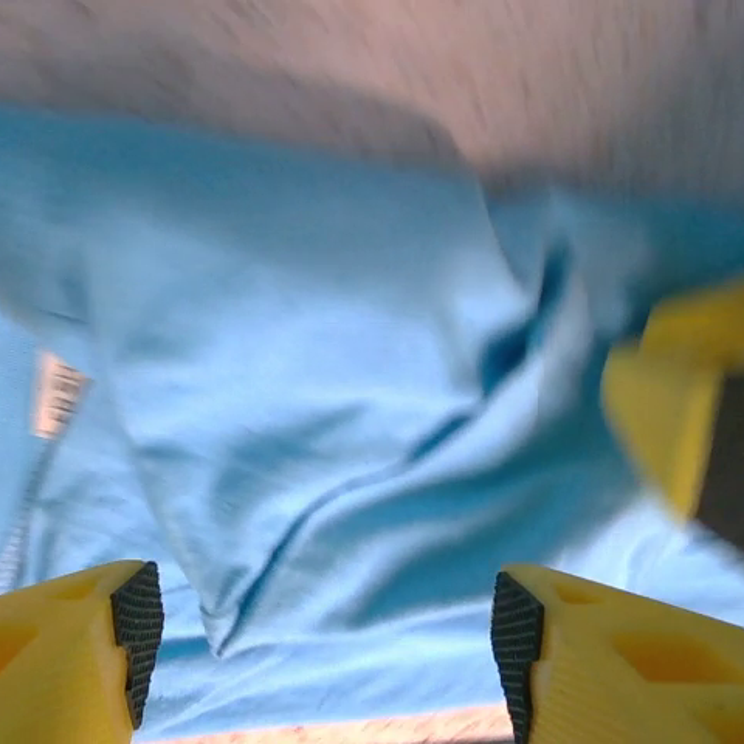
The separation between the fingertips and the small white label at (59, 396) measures nine centimetres.
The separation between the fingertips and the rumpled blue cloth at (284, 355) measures six centimetres.
